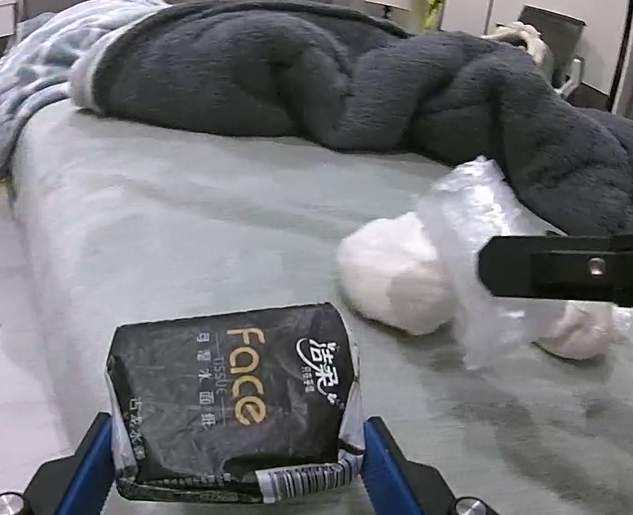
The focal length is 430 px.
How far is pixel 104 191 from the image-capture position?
315 millimetres

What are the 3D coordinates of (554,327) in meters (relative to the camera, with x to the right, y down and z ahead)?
(0.083, 0.021, 0.129)

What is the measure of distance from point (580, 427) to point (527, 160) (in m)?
0.33

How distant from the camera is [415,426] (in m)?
0.17

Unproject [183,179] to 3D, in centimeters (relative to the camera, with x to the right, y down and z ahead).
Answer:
(-10.4, -6.4, 32.7)

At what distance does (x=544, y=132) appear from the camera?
15.84 inches

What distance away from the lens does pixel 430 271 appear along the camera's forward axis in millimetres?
200

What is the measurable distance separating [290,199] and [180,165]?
10.9 centimetres

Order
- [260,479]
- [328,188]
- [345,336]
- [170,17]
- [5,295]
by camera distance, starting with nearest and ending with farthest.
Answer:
[260,479] → [345,336] → [328,188] → [170,17] → [5,295]

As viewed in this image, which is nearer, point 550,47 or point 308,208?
point 308,208

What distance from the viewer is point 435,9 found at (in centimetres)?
230.4

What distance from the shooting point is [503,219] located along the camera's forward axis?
5.33 inches

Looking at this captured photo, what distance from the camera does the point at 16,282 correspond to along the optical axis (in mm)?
803

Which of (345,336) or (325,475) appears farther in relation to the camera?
(345,336)

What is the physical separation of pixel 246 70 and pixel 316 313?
344mm

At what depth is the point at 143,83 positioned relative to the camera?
41.9 cm

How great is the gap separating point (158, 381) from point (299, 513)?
0.240 feet

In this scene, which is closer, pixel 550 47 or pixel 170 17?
pixel 170 17

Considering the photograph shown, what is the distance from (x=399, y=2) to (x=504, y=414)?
2570 millimetres

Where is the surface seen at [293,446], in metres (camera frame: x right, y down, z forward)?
(-0.005, 0.048, 0.102)

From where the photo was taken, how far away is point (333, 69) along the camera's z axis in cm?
44.2

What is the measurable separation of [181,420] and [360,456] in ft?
0.16

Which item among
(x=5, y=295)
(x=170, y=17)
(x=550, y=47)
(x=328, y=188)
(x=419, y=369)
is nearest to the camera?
(x=419, y=369)
